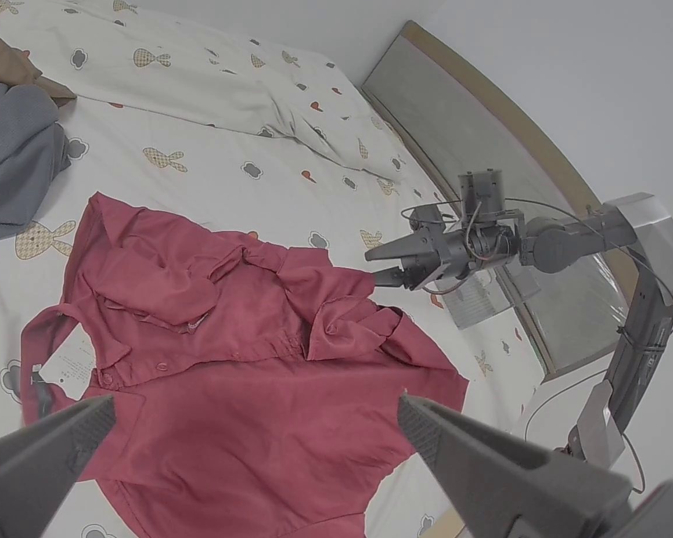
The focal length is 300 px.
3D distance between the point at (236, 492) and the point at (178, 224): 32.0 centimeters
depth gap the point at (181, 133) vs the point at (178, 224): 15.2 centimeters
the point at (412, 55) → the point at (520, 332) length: 116.5 centimeters
